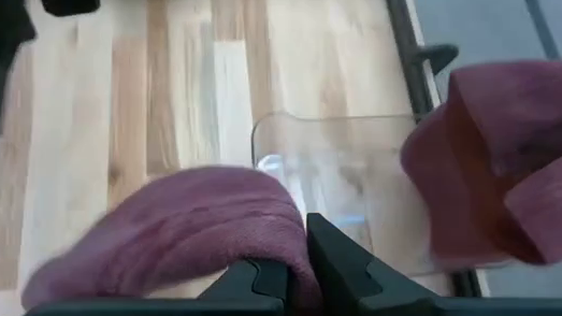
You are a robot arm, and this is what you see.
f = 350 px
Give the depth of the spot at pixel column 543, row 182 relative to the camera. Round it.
approximately 27 cm

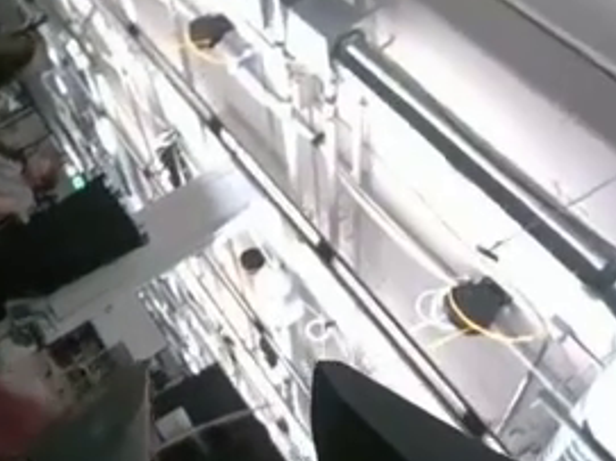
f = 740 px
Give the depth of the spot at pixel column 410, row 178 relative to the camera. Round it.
approximately 408 cm

